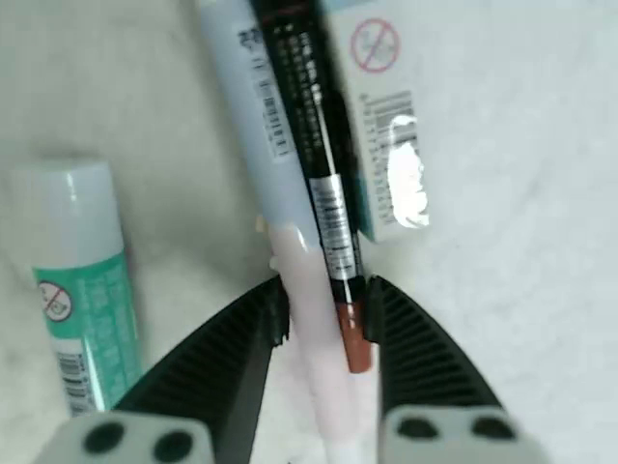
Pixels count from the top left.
How far are the spot at pixel [44, 270] and the spot at pixel [559, 24] from each other, in cm? Answer in a sentence. -> The 3D distance between the spot at pixel [44, 270] and the spot at pixel [559, 24] comes to 15.1 cm.
How far are the spot at pixel [408, 95] and the spot at pixel [222, 14] from each other, in cm? Answer in a sentence. -> The 3D distance between the spot at pixel [408, 95] and the spot at pixel [222, 14] comes to 4.8 cm.
How far are the spot at pixel [410, 57] and the spot at pixel [384, 150] from each other, in cm? Answer in a sentence. -> The 3D distance between the spot at pixel [410, 57] and the spot at pixel [384, 150] comes to 3.0 cm.
How far away from the viewer does the spot at pixel [48, 201] sit, in cm? Tell me briefly. -> The depth of the spot at pixel [48, 201] is 10.8 cm.
